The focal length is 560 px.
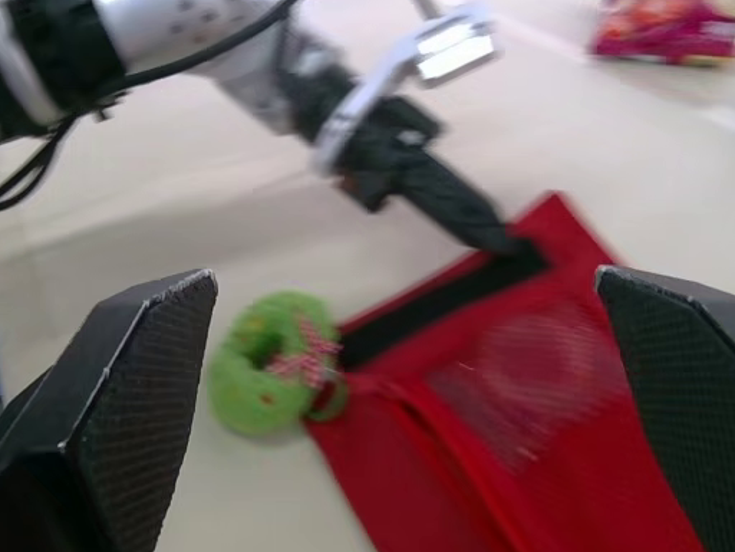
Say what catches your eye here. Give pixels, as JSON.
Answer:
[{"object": "green ring", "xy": [264, 381]}]

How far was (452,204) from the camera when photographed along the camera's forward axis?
29.9 centimetres

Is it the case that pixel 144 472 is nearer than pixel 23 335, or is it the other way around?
pixel 144 472

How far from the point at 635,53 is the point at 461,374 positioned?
1.530 ft

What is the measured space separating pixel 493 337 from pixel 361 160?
11.4 cm

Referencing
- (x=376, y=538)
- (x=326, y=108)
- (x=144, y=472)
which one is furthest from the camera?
(x=326, y=108)

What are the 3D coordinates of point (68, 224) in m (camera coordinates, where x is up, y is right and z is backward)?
(0.032, -0.185, -0.338)

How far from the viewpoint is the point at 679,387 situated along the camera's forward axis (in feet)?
0.26

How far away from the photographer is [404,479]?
0.23m

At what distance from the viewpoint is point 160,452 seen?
0.245 ft

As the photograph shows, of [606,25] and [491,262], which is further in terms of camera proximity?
[606,25]

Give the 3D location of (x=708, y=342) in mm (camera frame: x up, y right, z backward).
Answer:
(-8, 43, -73)

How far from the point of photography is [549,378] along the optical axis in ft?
0.85

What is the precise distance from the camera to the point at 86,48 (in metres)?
0.27

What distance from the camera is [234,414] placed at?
9.54 inches

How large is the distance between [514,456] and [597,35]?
0.50 m

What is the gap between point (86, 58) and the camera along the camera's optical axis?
275 millimetres

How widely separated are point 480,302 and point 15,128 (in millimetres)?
261
